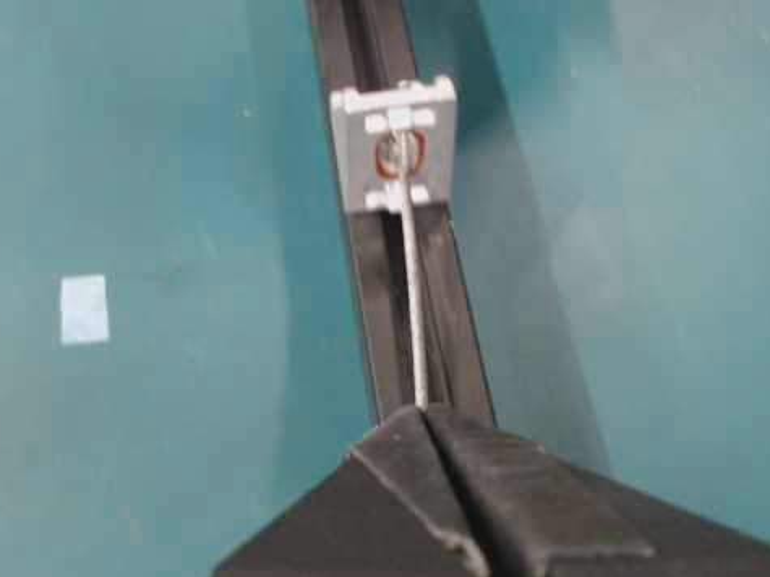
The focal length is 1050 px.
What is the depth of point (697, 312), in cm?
22.9
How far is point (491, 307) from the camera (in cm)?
23.3
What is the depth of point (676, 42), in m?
0.27
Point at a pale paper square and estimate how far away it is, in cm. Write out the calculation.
Location: (83, 308)
Edge pixels: (60, 310), (107, 310)
Size in pixels = 107 - 60 = 47 px
Real size ≈ 1.1 cm
Depth = focal length * real size / size in pixels = 1050 * 1.1 / 47 = 24.6 cm
